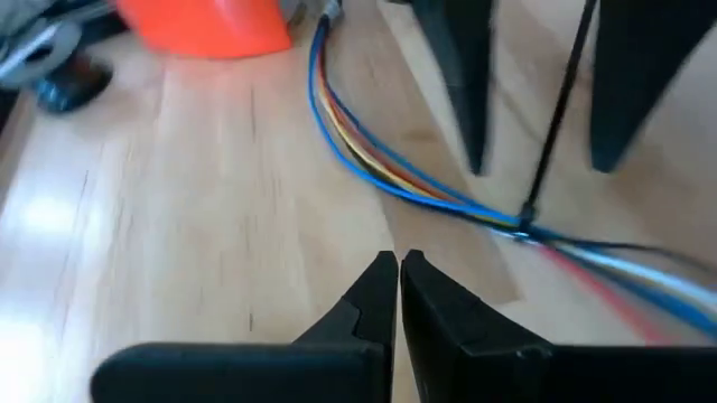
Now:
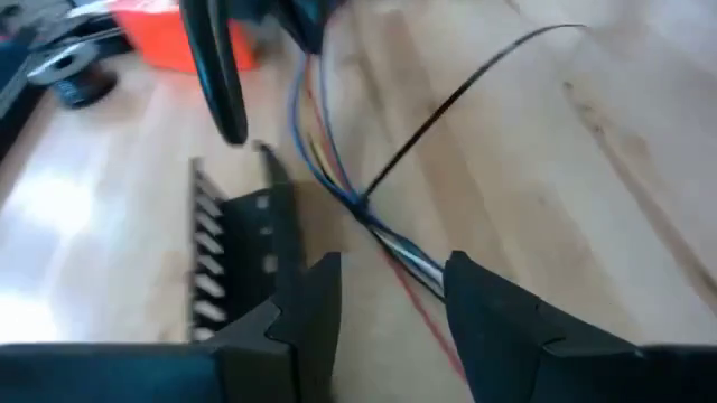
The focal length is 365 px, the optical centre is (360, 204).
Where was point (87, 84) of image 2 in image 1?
[72, 82]
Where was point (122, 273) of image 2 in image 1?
hidden
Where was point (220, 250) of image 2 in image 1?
hidden
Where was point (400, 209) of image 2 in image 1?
[578, 228]
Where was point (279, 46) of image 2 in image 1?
[319, 12]
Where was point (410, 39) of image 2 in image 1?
out of view
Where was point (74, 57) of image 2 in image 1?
[50, 48]
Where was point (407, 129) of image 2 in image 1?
[543, 108]
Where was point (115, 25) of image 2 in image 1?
[99, 1]
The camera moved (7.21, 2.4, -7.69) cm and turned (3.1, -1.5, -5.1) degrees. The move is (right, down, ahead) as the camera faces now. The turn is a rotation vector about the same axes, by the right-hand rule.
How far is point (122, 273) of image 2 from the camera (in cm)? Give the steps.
Match in image 1: hidden, so can't triangulate
Depth by eye ≈ 24.2 cm
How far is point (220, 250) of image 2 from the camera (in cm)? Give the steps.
Match in image 1: hidden, so can't triangulate
Depth by eye ≈ 22.9 cm
